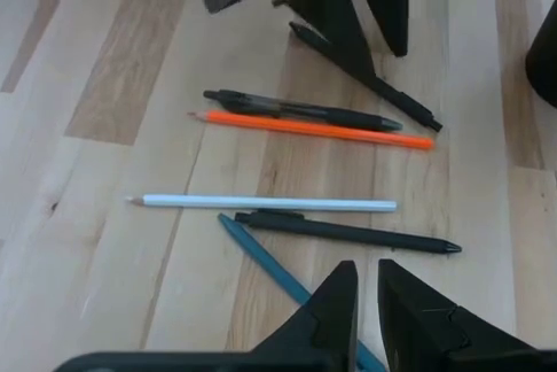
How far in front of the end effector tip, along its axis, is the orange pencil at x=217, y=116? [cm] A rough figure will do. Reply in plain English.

17 cm.

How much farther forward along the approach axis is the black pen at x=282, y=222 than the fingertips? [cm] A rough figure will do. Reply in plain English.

Approx. 12 cm.

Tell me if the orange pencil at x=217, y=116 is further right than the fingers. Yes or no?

No.

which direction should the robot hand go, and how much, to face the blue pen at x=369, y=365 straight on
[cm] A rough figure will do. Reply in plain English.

It needs 1 cm right and 10 cm down.

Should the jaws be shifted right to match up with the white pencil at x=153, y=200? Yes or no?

No.

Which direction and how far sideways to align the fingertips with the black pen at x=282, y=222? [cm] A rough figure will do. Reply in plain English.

Roughly 4 cm left for the black pen at x=282, y=222.

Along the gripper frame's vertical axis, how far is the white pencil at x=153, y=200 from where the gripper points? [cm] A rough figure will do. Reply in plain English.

The up/down move of the end effector in its own frame that lines it up with the white pencil at x=153, y=200 is 2 cm down.

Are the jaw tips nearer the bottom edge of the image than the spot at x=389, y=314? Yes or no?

No.

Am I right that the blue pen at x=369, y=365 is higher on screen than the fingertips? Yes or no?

No.

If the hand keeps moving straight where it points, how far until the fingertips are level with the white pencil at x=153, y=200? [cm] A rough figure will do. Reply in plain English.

About 12 cm along the axis.

